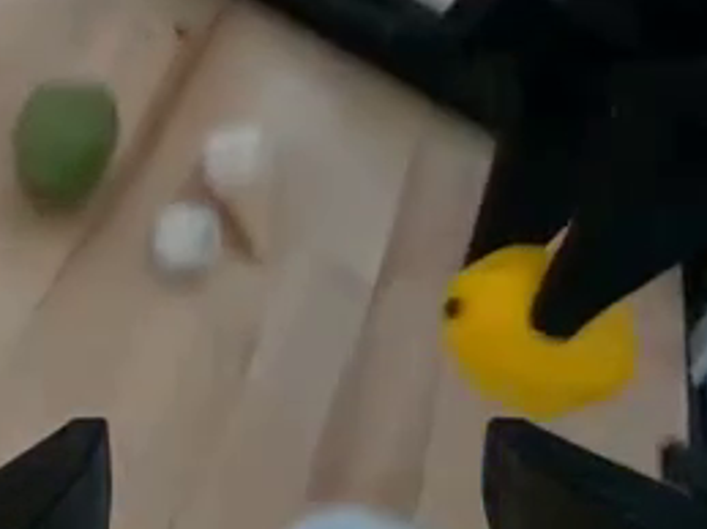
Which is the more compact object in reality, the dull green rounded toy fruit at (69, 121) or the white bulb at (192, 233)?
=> The white bulb
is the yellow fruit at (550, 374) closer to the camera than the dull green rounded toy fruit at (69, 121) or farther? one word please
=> Closer
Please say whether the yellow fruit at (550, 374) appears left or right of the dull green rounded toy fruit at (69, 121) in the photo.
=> Right
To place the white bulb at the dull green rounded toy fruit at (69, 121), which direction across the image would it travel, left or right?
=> Left
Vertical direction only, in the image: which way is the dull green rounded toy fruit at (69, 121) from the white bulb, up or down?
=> Up
